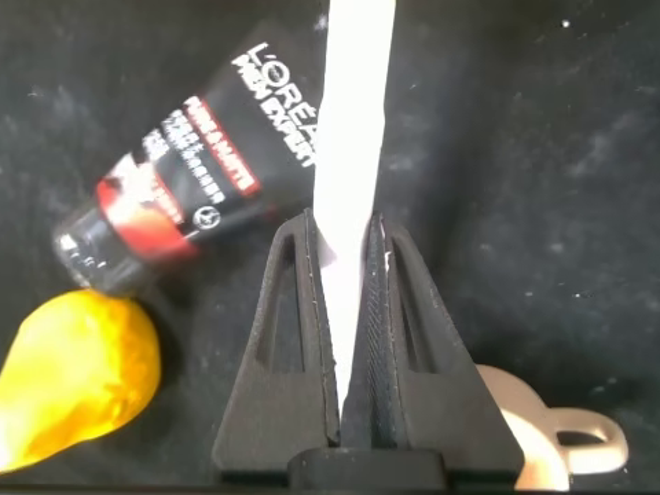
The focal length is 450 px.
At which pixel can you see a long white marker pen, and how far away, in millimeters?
[354,124], 102 millimeters

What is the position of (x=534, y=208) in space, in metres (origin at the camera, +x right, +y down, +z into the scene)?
(0.075, -0.014, 0.168)

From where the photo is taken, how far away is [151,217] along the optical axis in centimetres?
17.4

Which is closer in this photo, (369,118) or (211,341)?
(369,118)

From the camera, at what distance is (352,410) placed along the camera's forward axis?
216 mm

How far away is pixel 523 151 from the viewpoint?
165mm

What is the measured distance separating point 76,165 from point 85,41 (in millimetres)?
62

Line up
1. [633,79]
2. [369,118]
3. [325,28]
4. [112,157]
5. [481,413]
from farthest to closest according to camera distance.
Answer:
1. [112,157]
2. [325,28]
3. [633,79]
4. [369,118]
5. [481,413]

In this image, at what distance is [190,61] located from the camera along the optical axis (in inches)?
7.85

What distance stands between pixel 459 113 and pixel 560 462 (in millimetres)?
125

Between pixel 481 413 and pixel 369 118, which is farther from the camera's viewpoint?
pixel 369 118

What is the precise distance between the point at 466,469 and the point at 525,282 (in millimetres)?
120

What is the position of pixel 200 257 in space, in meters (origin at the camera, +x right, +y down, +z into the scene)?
(-0.064, 0.005, 0.217)

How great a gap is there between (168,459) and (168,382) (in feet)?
0.160

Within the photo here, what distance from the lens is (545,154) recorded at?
0.536 ft

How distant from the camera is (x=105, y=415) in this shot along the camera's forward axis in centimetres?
20.1

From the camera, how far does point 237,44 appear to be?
191 millimetres

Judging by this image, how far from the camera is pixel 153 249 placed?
177mm
